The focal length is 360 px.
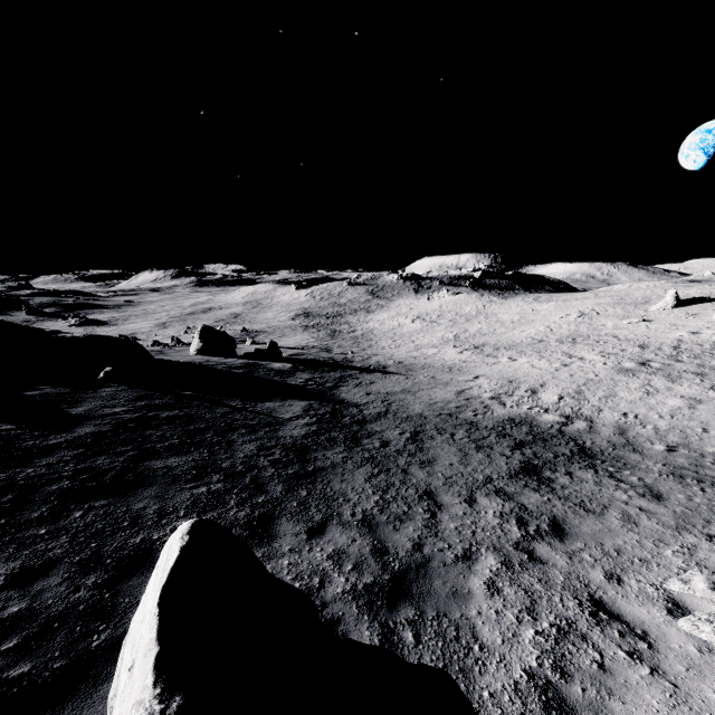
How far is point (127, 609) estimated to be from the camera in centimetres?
457

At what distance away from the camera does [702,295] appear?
4466 centimetres

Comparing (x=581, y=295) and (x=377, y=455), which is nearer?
(x=377, y=455)

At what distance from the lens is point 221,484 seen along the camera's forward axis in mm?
8117

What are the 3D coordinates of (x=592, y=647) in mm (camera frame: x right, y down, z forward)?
(3083, 3801, 4688)

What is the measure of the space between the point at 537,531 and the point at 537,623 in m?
2.82

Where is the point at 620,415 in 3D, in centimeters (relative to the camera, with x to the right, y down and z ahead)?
(1234, 270, 1677)

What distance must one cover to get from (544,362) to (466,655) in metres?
28.5

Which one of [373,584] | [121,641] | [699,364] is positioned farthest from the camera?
[699,364]

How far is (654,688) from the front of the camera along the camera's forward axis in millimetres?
4086

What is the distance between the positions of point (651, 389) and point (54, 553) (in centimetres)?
2497

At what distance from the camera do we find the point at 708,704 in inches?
153

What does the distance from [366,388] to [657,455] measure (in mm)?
13219

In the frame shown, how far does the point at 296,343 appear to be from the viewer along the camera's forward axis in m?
55.8

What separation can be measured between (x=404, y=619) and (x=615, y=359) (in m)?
28.6

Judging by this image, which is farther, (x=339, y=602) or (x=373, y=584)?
(x=373, y=584)

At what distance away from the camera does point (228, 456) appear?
9.66 m

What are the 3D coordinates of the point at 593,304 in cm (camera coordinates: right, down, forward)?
(3445, -774, 5212)

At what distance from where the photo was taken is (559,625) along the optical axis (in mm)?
5094

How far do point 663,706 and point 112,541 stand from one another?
753cm

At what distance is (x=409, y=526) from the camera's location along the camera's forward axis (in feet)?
24.6

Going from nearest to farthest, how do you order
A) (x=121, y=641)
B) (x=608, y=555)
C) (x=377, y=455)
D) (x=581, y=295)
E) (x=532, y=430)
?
(x=121, y=641)
(x=608, y=555)
(x=377, y=455)
(x=532, y=430)
(x=581, y=295)

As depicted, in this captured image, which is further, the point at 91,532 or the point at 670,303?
the point at 670,303
